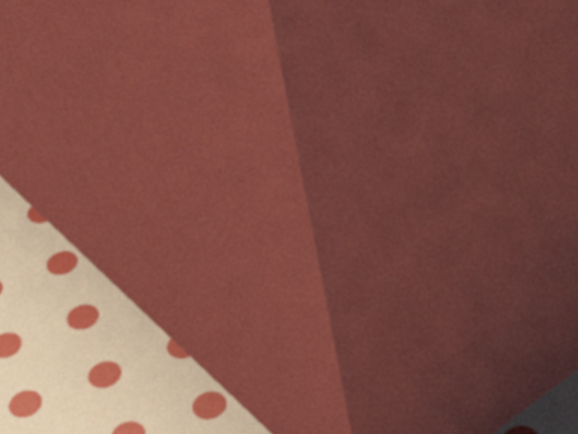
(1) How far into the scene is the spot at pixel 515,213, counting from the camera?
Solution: 34.6 centimetres
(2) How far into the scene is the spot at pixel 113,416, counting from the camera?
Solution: 40.2 centimetres
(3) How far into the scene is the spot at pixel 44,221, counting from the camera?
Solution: 44.7 centimetres
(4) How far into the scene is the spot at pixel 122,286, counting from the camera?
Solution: 42.4 centimetres
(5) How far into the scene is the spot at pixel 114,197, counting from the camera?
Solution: 39.0 centimetres
